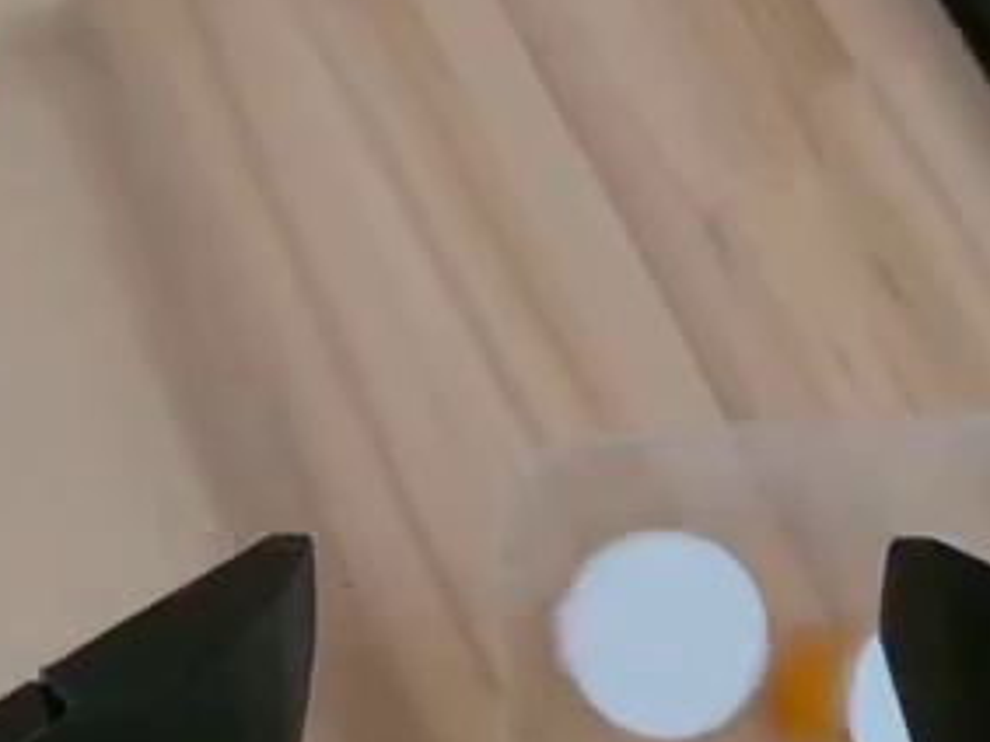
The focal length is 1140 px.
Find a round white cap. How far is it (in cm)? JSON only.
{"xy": [659, 617], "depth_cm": 26.1}
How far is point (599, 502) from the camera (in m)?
0.330
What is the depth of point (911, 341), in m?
0.346
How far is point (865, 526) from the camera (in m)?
0.333
